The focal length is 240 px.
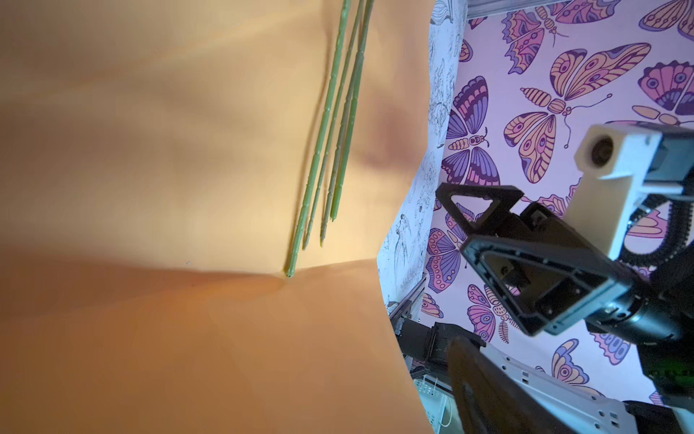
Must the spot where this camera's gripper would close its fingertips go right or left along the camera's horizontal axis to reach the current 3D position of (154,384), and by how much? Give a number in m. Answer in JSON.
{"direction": "left", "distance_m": 0.059}

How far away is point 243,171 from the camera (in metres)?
0.138

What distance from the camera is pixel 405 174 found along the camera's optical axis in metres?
0.410

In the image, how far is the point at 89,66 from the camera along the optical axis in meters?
0.081

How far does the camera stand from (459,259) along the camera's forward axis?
0.726 metres

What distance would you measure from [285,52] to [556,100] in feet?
2.509

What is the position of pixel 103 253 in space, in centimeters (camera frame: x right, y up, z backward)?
(-8.8, -1.5, -9.3)

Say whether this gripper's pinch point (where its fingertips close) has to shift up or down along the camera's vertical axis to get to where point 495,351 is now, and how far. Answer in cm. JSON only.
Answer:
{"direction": "down", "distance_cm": 16.8}

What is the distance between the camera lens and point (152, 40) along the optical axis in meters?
0.094

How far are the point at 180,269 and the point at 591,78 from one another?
883 millimetres

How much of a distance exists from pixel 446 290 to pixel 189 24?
0.820m

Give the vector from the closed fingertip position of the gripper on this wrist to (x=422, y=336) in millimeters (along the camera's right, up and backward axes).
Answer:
(173, -174, -376)

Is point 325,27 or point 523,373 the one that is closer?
point 325,27

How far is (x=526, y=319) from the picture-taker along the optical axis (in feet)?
0.575

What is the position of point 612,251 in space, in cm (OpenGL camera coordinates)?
(18.6, -2.5, -16.2)

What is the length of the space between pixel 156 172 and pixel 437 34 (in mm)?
528

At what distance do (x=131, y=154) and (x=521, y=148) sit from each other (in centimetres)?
81.0

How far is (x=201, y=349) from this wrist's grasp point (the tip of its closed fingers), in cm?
5.4

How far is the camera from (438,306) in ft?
2.490

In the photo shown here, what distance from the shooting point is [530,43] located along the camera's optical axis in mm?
632

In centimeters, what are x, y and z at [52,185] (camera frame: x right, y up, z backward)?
(-9.1, 0.8, -7.9)

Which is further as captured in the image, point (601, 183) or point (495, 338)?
point (495, 338)

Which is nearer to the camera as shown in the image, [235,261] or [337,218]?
[235,261]

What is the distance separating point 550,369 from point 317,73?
858 millimetres

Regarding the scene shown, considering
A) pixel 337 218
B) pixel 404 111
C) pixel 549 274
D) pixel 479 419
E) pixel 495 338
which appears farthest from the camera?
pixel 495 338

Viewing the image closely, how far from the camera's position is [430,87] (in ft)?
1.536

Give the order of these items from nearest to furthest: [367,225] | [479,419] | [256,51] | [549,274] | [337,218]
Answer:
[479,419] < [256,51] < [549,274] < [337,218] < [367,225]
